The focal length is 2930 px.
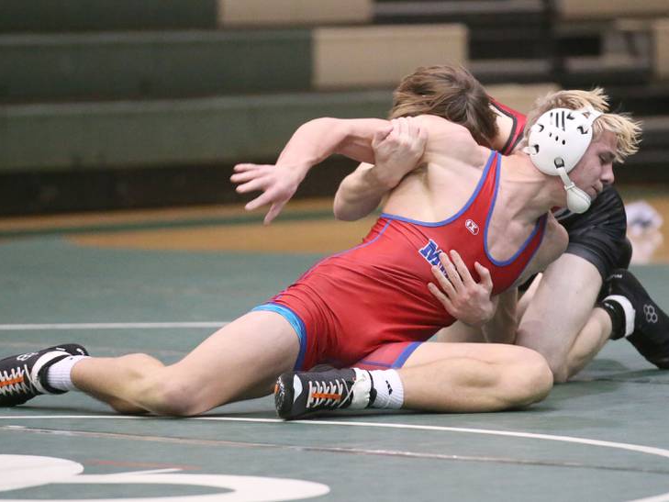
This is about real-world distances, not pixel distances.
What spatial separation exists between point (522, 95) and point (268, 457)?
43.3 ft

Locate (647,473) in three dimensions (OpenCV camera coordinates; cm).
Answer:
(53, 38, 498)

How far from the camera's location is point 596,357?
26.4 ft

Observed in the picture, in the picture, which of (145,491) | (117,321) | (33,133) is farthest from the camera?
(33,133)

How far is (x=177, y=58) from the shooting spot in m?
18.2

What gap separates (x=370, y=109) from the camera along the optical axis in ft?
60.9

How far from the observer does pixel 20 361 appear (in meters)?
6.40

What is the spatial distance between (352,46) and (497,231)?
12592 millimetres

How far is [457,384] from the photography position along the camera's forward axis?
6.11 metres

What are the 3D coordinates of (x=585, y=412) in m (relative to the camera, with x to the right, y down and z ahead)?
(0.54, 0.35, 6.28)

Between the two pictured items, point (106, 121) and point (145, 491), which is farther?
point (106, 121)

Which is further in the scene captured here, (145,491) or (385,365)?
(385,365)

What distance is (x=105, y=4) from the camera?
59.9ft

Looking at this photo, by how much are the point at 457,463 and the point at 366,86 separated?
14196mm

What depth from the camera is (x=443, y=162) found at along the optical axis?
653cm

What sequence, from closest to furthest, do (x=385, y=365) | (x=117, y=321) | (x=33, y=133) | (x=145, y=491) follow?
(x=145, y=491), (x=385, y=365), (x=117, y=321), (x=33, y=133)

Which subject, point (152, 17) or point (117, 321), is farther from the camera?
point (152, 17)

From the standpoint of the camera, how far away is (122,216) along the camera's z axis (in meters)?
17.4

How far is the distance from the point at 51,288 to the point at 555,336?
4.38m

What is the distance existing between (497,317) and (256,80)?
11.7 metres

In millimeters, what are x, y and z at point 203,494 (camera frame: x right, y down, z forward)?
(-210, 389, 4676)

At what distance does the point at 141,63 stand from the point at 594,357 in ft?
35.0

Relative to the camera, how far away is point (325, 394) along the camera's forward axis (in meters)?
5.94
